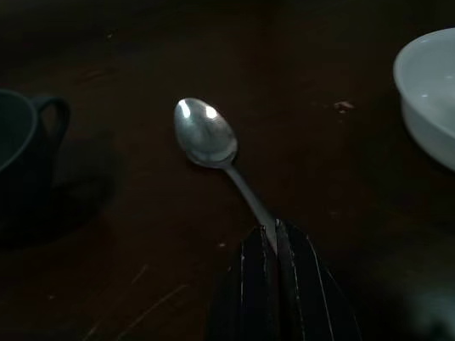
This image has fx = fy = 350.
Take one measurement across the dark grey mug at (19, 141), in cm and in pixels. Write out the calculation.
Physical size: about 7.9 cm
Edge pixels: (19, 93), (19, 216)
Size in the image = 216 - 93 = 123 px
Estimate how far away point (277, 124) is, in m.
0.280
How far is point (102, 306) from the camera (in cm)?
20.0
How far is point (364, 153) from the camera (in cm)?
25.3
